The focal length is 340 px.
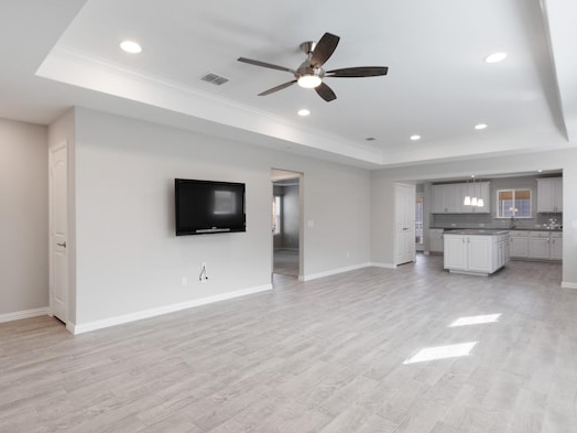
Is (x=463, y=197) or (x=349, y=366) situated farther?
(x=463, y=197)

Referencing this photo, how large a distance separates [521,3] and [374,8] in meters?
0.98

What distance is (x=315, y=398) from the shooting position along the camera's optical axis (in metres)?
2.42

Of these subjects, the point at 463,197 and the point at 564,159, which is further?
the point at 463,197

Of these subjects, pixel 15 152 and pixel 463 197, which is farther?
pixel 463 197

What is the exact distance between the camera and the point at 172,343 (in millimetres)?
3423

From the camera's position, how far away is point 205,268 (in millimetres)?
4905

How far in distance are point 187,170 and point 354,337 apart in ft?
10.1

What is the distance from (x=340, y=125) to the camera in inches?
213

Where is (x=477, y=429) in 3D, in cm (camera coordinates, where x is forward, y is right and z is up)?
(208, 115, -129)

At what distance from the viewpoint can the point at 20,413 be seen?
88.2 inches

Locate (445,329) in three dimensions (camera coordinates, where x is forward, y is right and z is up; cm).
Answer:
(381, 176, -127)

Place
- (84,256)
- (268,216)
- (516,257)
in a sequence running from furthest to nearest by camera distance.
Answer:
(516,257) > (268,216) > (84,256)

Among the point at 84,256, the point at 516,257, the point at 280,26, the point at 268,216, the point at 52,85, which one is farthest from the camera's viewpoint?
the point at 516,257

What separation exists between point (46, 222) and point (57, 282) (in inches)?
34.5

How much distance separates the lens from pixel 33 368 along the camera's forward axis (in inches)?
114

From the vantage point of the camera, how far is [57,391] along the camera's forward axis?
2.51 m

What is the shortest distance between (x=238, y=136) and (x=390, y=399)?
12.7 ft

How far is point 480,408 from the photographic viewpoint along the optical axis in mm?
2298

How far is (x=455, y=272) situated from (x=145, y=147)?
673cm

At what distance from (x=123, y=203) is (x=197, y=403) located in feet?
8.58

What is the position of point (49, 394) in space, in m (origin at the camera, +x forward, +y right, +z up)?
(2.46, -1.75, -1.30)

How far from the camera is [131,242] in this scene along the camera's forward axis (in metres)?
4.11
